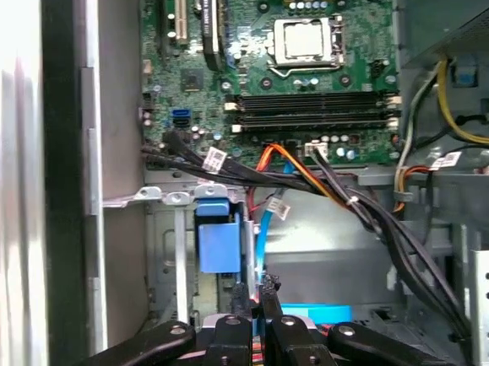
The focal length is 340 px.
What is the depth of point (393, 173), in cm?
32.2
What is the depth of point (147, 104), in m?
0.318
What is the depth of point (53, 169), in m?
0.164
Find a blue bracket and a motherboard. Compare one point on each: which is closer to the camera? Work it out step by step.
Blue bracket: at (220, 243), depth ≈ 17.9 cm
Motherboard: at (264, 53), depth ≈ 32.2 cm
Comparison: 17.9 < 32.2
Closer to the camera: blue bracket
